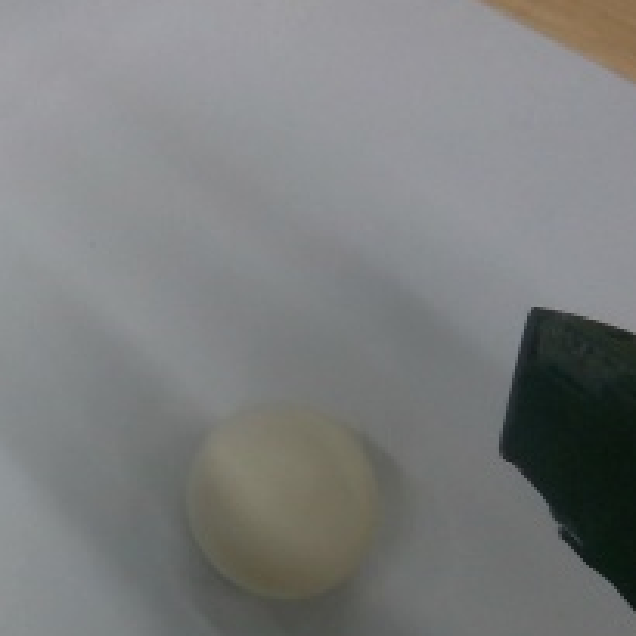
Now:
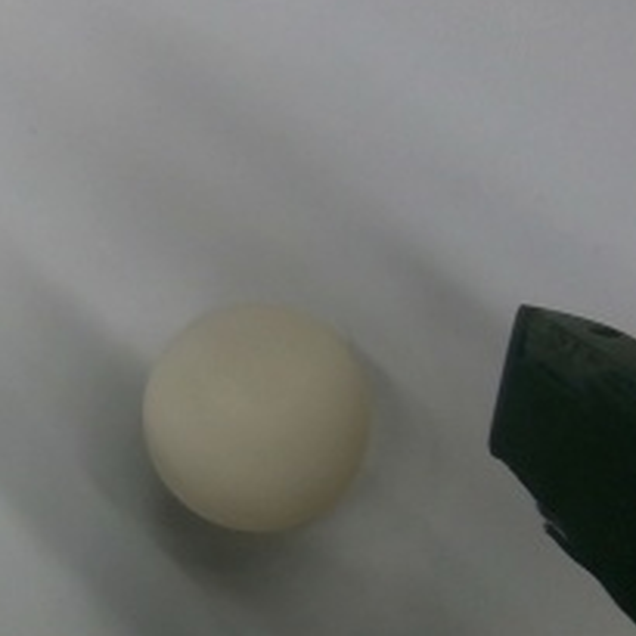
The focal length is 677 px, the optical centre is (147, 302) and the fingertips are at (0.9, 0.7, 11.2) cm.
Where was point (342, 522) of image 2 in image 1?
[360, 596]
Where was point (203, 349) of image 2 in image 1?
[239, 433]
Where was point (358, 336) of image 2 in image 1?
[370, 426]
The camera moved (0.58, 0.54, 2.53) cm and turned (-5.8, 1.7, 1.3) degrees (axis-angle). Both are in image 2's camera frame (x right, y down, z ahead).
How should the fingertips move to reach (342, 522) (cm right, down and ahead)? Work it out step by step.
In image 1: (360, 596)
Lens distortion: small, but there's too little parallax to triangulate reliably
Estimated depth ≈ 13.5 cm
Right of the camera = (x - centre x) · depth / focal length = (342 - 147) · 13.5 / 677 = 3.9 cm
Down from the camera = (y - centre y) · depth / focal length = (522 - 302) · 13.5 / 677 = 4.4 cm
Offset = (right, down, depth) - fingertips = (3.9, 4.4, 13.5) - (0.9, 0.7, 11.2) = (3.0, 3.7, 2.3) cm
Between the fingers? no
